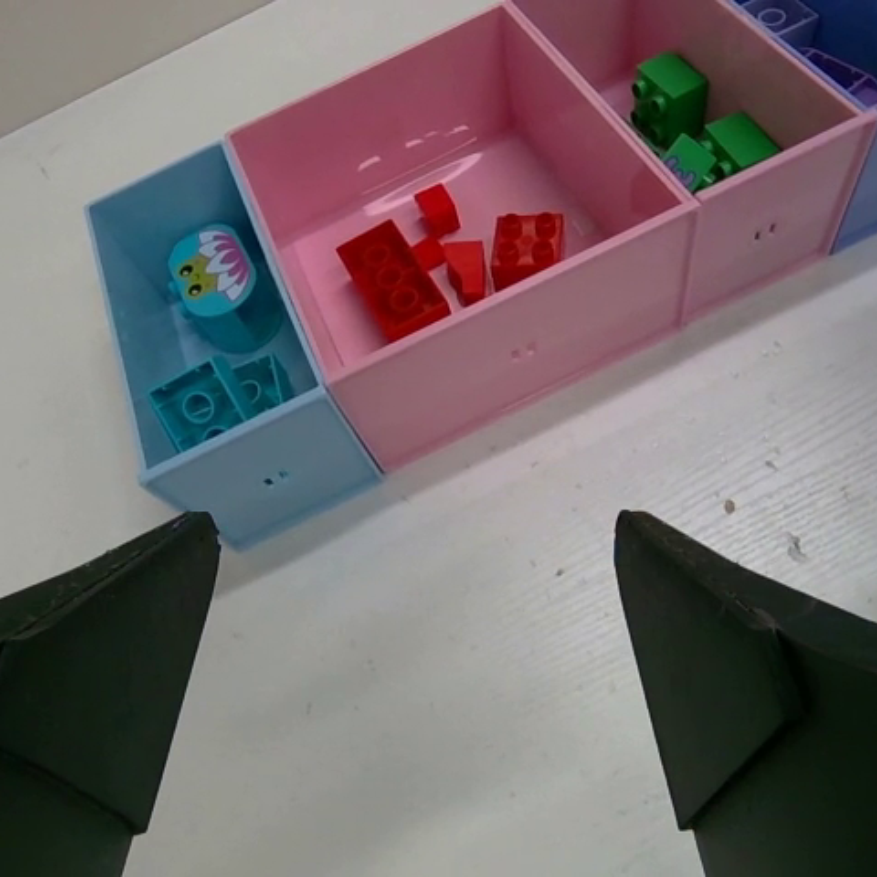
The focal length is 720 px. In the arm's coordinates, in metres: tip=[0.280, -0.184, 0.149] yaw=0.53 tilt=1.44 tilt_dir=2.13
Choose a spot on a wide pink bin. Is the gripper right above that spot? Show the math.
Wide pink bin: pixel (475, 110)
Going straight down, the gripper lands at: (504, 682)
Error right in the image ≈ 0.007 m (measured parallel to the ground, though from here the point appears left of the landing spot)
Error up in the image ≈ 0.285 m
Image right, in the arm's axes = (cos(yaw), sin(yaw)) = (cos(0.53), sin(0.53)) = (0.863, 0.506)
Image up, in the arm's axes = (-sin(yaw), cos(yaw)) = (-0.506, 0.863)
Move = error right * image right + error up * image up = 0.007 * (0.863, 0.506) + 0.285 * (-0.506, 0.863) = (-0.138, 0.249) m
Goal = tip + move = (0.280, -0.184) + (-0.138, 0.249) = (0.142, 0.065) m
Length of the move = sqrt((-0.138)^2 + 0.249^2) = 0.285 m
Lined up (within 0.02 m)? 0.285 >= 0.02, so no
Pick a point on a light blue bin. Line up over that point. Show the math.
Light blue bin: pixel (293, 461)
Going straight down, the gripper lands at: (504, 682)
Error right in the image ≈ -0.071 m
Error up in the image ≈ 0.076 m
Image right, in the arm's axes = (cos(yaw), sin(yaw)) = (cos(0.53), sin(0.53)) = (0.863, 0.506)
Image up, in the arm's axes = (-sin(yaw), cos(yaw)) = (-0.506, 0.863)
Move = error right * image right + error up * image up = -0.071 * (0.863, 0.506) + 0.076 * (-0.506, 0.863) = (-0.100, 0.030) m
Goal = tip + move = (0.280, -0.184) + (-0.100, 0.030) = (0.180, -0.154) m
Length of the move = sqrt((-0.100)^2 + 0.030^2) = 0.104 m
Lined up before the move (within 0.02 m)? 0.104 >= 0.02, so no
